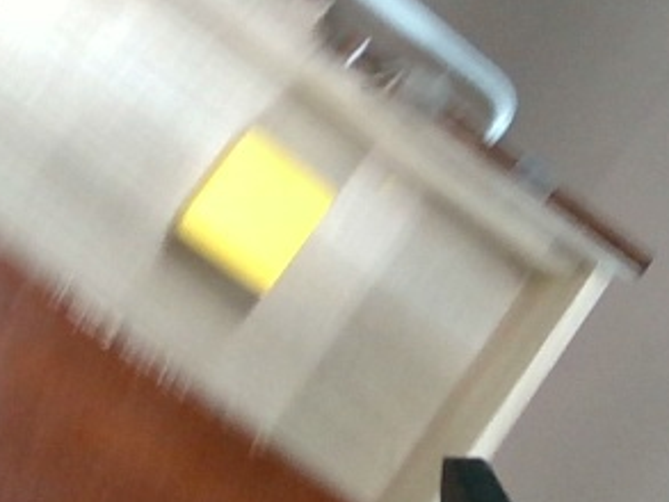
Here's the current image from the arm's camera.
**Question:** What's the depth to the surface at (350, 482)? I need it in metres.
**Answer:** About 0.561 m.

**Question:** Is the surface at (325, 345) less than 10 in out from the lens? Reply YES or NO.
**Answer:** NO

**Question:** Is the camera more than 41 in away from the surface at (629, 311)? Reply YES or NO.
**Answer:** NO

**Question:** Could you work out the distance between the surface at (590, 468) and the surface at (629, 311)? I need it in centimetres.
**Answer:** 10.7 cm

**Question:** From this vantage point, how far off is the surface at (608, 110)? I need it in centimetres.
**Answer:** Approximately 59.4 cm.

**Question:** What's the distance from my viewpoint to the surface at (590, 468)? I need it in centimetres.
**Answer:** Maybe 61.9 cm.

